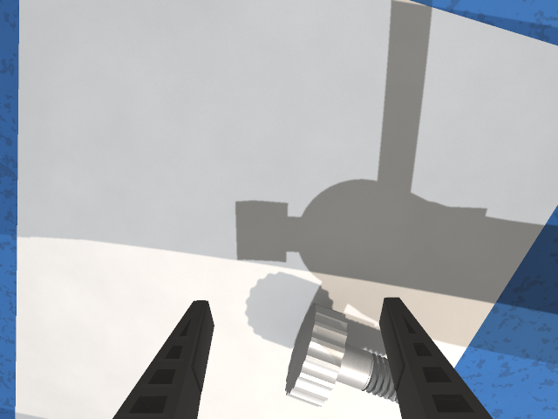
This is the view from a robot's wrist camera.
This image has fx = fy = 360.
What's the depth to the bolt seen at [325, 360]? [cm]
Around 16.5 centimeters.
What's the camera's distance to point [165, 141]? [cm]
Around 18.5 centimeters.
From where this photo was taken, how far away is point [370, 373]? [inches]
Around 7.0 inches.
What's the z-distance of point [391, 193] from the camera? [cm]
Around 17.8 centimeters.
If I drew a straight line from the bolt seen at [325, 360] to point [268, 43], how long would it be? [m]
Around 0.148 meters.
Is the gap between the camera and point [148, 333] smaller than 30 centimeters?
Yes.
